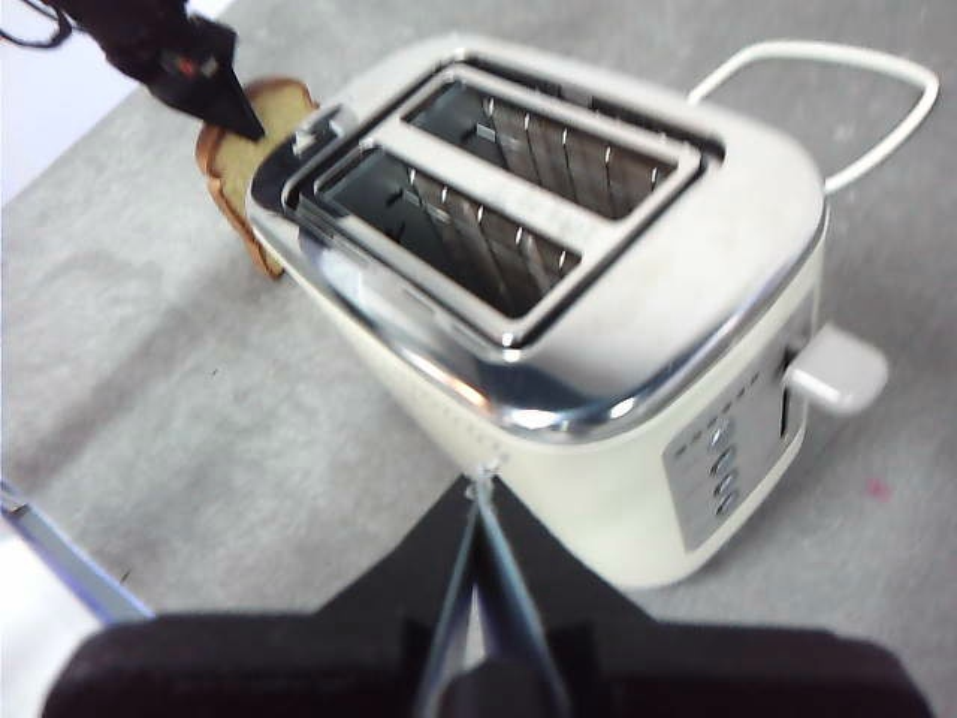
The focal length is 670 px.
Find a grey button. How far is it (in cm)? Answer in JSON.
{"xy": [728, 500], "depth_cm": 29.0}
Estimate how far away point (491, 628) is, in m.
0.110
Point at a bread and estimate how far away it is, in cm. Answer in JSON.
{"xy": [228, 157], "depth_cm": 50.0}
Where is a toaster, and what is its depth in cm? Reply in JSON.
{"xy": [565, 253], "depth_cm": 24.3}
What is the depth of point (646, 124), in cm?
26.8
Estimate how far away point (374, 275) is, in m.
0.257
